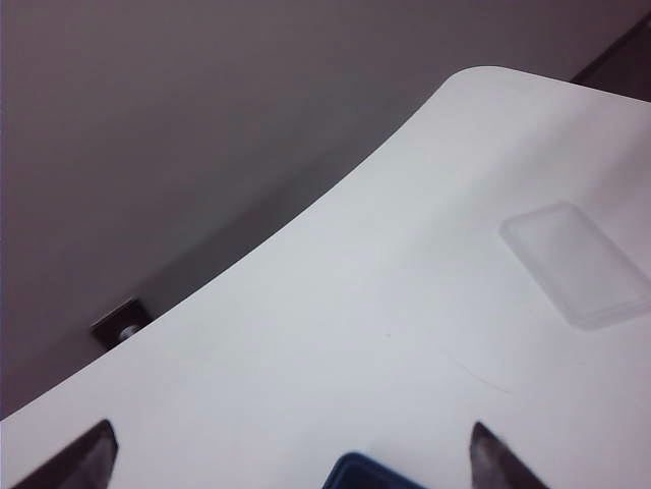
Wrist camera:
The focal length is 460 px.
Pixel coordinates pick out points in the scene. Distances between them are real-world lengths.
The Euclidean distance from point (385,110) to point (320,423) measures 70.6 centimetres.
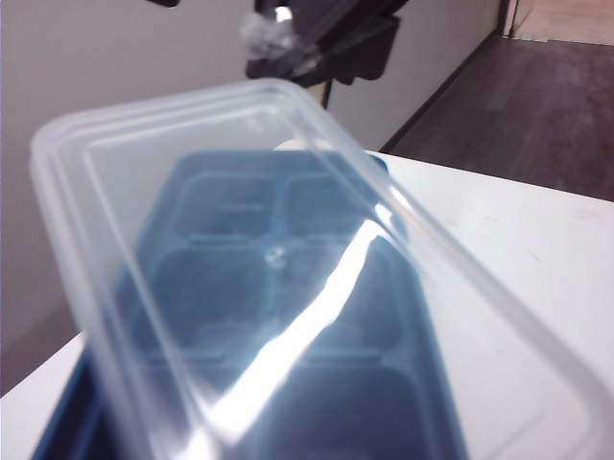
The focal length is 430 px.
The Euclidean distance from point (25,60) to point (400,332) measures 58.2 centimetres.
